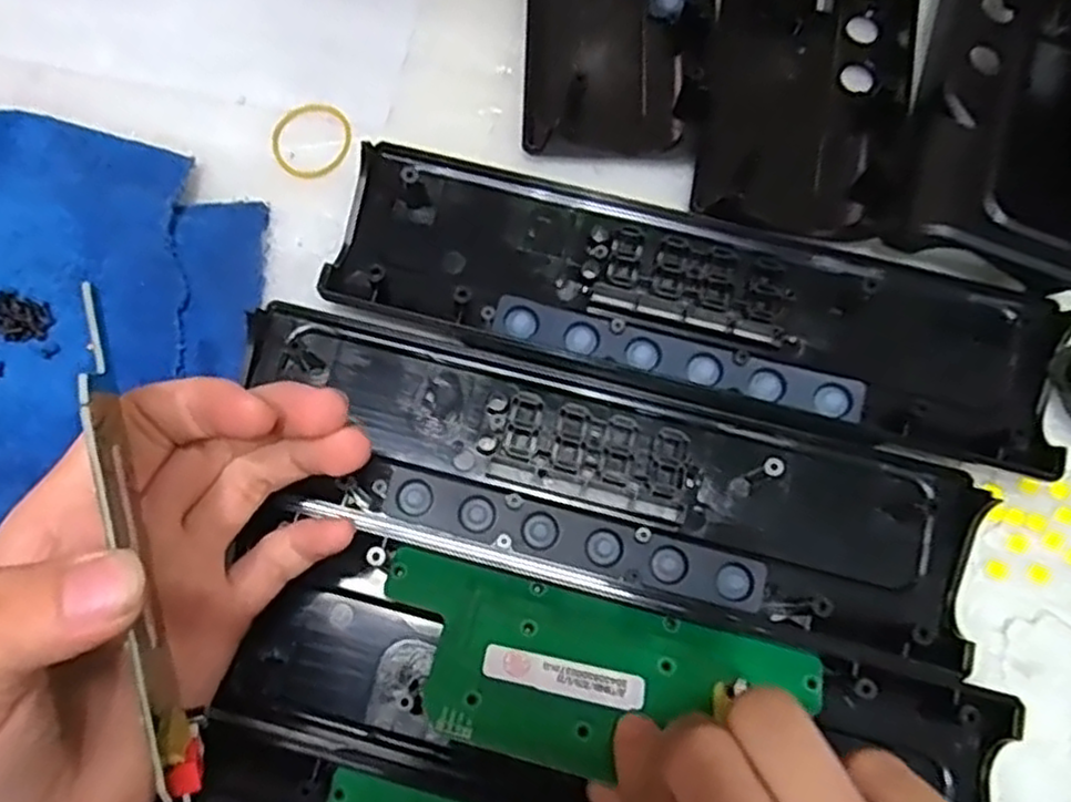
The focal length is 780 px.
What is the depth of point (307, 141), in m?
0.291
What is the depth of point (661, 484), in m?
0.254
